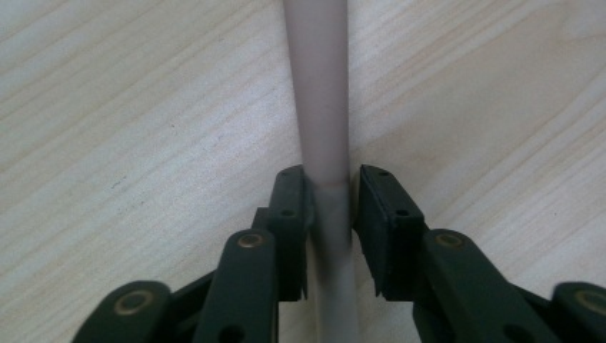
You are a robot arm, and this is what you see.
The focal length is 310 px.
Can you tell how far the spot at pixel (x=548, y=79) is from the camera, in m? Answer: The depth is 0.113 m.
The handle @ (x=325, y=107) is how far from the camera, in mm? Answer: I'd estimate 84 mm.
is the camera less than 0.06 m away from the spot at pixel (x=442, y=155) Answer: no
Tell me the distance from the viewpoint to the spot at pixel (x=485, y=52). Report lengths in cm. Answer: About 11.3 cm.
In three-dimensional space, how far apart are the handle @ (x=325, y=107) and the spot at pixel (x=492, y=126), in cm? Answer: Roughly 7.0 cm.
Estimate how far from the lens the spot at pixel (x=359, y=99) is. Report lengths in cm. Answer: That's 11.3 cm.
